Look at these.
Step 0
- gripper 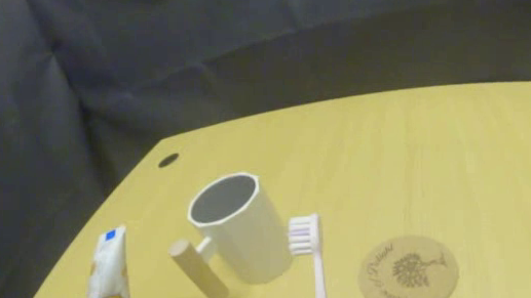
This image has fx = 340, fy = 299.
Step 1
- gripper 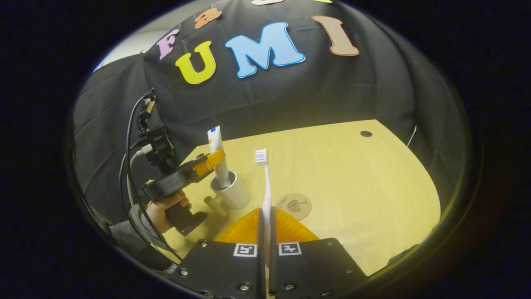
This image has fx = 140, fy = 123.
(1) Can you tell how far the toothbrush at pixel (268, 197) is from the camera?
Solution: That's 6.2 inches.
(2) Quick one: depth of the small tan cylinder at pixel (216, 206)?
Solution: It's about 10.4 inches away.
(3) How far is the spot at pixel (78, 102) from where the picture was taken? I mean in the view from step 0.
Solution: 41.6 inches.
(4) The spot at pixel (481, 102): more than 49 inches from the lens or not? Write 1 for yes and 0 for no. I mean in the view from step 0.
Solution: 0
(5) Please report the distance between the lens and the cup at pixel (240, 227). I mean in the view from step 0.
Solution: About 10.8 inches.
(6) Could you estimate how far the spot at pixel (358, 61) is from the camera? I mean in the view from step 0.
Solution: It's 25.3 inches away.
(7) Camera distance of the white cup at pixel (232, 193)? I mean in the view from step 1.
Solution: Around 11.3 inches.
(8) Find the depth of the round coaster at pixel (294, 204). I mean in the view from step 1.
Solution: I'd estimate 11.6 inches.
